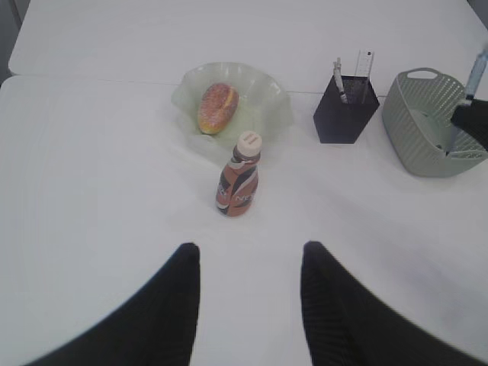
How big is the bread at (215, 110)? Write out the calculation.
Physical size ≈ 9.8 cm
Opposite edges: (204, 133), (228, 85)
Size in the image = √((228 - 204)² + (133 - 85)²) = 54 px
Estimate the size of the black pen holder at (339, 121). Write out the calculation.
Physical size ≈ 12.8 cm
Opposite edges: (330, 142), (361, 78)
Size in the image = √((361 - 330)² + (142 - 78)²) = 71 px
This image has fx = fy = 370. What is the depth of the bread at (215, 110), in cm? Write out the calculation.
Depth = focal length × physical size / size in the image = 370 × 9.8 / 54 = 67.1 cm
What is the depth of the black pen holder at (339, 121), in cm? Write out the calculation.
Depth = focal length × physical size / size in the image = 370 × 12.8 / 71 = 66.7 cm
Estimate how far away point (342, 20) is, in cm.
97.1
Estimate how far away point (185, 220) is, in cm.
58.2
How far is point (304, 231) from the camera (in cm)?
60.5
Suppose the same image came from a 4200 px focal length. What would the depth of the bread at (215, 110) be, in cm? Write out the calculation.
Depth = focal length × physical size / size in the image = 4200 × 9.8 / 54 = 762.2 cm
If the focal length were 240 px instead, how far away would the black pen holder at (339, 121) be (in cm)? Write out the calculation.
Depth = focal length × physical size / size in the image = 240 × 12.8 / 71 = 43.3 cm
